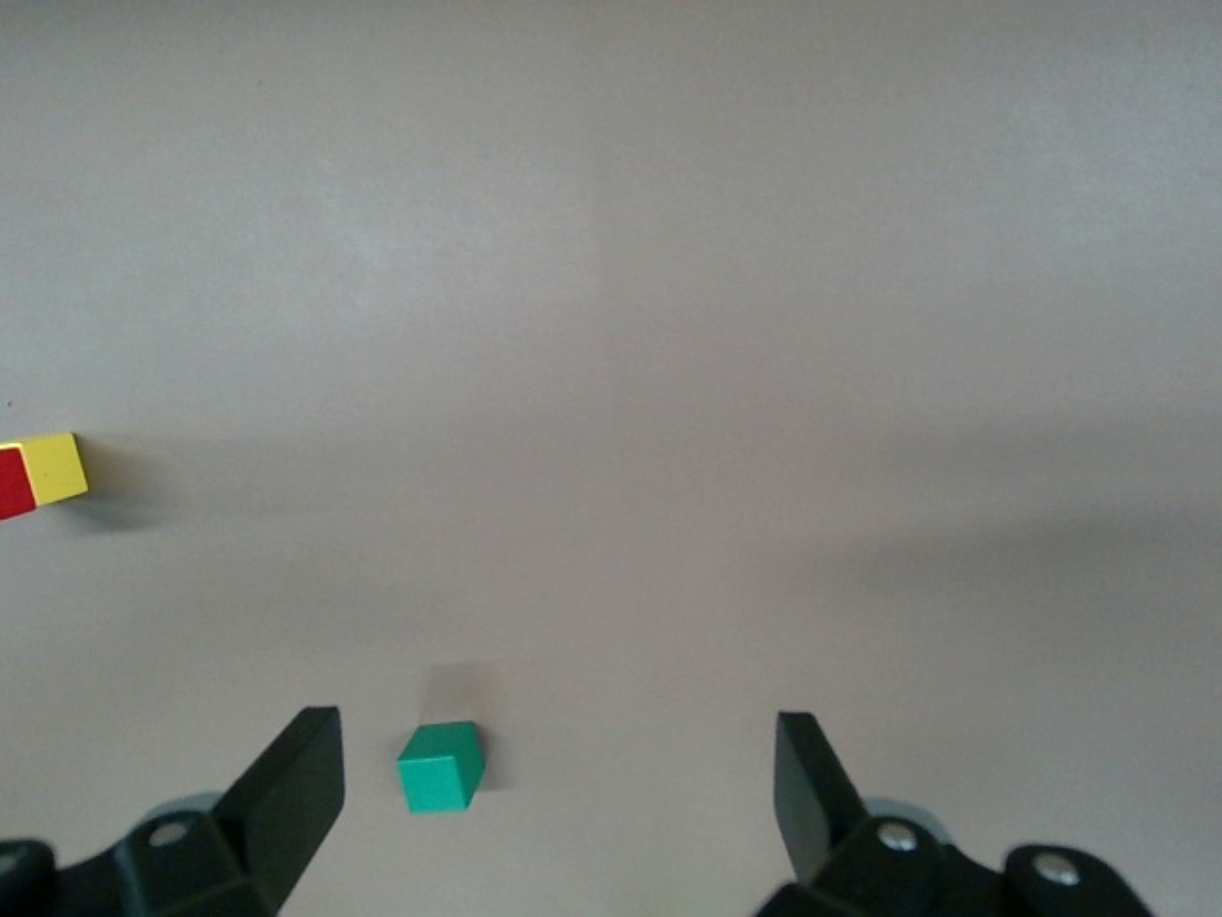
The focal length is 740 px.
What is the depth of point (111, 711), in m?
0.64
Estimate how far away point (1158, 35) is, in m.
0.46
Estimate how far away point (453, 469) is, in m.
0.56
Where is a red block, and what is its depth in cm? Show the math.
Location: (12, 482)
Endpoints: (18, 449), (18, 514)
Apparent size = 514 - 449 = 65 px
Real size ~ 4.8 cm
Distance from the camera = focal length * real size / apparent size = 740 * 4.8 / 65 = 54.6 cm
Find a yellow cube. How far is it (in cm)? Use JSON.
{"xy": [54, 467], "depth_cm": 56.6}
